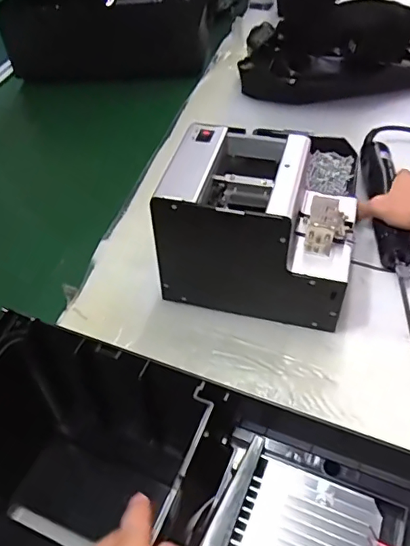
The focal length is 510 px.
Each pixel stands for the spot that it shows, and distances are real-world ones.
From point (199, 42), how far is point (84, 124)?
340 millimetres

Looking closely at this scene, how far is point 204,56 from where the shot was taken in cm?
91.9

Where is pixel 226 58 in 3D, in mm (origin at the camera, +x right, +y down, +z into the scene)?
(39, -388, 919)

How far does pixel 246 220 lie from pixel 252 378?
149mm

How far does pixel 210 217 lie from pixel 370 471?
231mm

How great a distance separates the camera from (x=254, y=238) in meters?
0.45

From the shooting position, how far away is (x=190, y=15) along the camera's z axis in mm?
888

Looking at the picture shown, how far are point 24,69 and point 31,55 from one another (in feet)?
0.13

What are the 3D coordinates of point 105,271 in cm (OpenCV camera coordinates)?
(-11.2, -0.2, 57.0)

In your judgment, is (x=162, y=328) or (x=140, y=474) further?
(x=162, y=328)

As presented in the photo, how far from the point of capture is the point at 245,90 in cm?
83.8

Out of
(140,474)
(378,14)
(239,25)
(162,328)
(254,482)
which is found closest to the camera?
(254,482)

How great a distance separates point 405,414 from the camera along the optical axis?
17.66 inches

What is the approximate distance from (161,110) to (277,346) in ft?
2.17

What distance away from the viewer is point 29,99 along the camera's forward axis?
1.05 meters

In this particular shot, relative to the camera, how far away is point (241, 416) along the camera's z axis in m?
0.34

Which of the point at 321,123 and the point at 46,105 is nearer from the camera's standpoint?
the point at 321,123

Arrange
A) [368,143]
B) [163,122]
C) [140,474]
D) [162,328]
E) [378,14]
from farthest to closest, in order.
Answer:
[163,122] → [378,14] → [368,143] → [162,328] → [140,474]

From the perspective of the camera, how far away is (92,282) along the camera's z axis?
0.56m

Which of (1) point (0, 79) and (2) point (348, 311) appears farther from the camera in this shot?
(1) point (0, 79)

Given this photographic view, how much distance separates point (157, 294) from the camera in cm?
54.8

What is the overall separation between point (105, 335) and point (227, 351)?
0.410 feet

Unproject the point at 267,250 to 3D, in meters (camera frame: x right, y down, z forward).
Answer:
(0.056, -0.020, 0.451)
